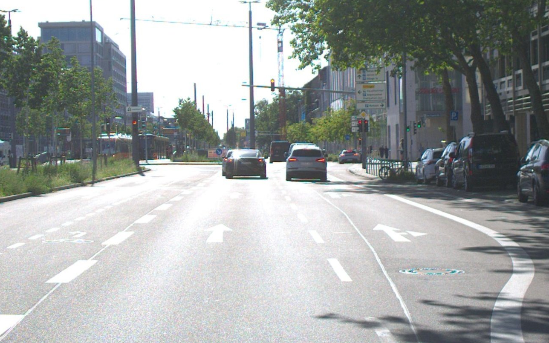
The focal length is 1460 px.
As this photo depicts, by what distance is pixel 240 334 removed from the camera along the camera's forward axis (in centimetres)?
1168

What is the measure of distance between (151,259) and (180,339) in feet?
24.2

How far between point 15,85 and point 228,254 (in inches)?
984

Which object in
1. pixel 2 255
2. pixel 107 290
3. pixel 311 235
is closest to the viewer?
pixel 107 290

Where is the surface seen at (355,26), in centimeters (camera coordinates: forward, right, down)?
(6045, 334, -596)

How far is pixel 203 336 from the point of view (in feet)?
38.1

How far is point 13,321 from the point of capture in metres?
12.6

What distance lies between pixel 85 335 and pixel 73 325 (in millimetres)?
728

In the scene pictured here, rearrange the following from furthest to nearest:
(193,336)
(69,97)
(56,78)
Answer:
(69,97)
(56,78)
(193,336)

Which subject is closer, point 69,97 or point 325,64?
point 69,97

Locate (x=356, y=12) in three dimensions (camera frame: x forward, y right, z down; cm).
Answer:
(6039, 337, -654)

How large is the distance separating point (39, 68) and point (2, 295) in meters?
39.0

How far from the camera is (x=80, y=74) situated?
62613 mm

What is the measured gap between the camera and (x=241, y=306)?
1368 centimetres

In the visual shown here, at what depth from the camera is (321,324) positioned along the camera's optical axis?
1236 cm

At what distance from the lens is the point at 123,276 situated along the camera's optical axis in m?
16.7

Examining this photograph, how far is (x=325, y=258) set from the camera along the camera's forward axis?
1907 centimetres

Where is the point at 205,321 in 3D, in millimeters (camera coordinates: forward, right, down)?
(12500, -589, 1274)

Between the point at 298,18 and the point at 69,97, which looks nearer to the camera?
the point at 69,97

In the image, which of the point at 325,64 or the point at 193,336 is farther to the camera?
the point at 325,64

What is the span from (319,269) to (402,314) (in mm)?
4430

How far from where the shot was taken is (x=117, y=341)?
11244 mm

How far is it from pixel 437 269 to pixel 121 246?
5.48m
